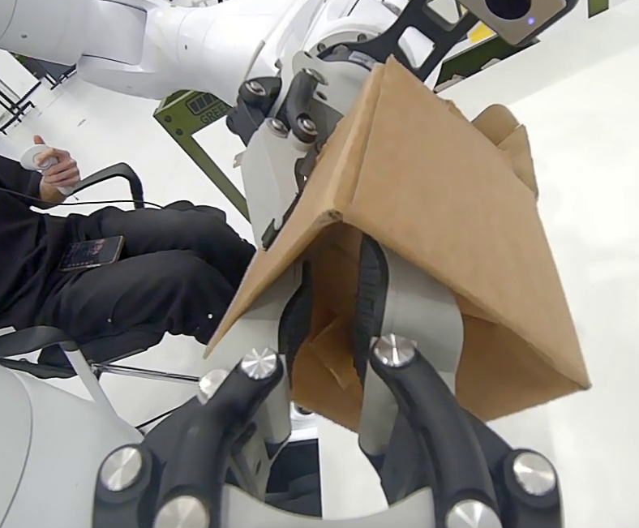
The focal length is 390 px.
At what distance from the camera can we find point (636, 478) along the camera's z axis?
9.51 inches

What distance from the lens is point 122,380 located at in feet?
4.861

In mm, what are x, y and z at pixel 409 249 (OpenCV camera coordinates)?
(20, -3, 91)

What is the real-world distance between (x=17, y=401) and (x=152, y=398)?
1168mm

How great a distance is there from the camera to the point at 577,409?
11.12 inches

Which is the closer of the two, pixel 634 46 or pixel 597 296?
pixel 597 296

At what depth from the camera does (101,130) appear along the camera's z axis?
3.207 m

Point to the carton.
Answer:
(435, 212)

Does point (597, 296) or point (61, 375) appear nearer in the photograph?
point (597, 296)

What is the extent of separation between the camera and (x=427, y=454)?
0.228 ft

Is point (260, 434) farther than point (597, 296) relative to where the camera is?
No

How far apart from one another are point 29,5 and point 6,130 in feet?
16.156

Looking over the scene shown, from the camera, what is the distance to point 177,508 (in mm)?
60

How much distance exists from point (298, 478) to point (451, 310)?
0.708 meters

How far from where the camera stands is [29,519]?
0.849 feet

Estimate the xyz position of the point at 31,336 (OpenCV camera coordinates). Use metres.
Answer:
(-0.544, 0.137, 0.738)

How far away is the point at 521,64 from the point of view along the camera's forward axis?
1.723 ft

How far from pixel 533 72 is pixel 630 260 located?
32.1 cm
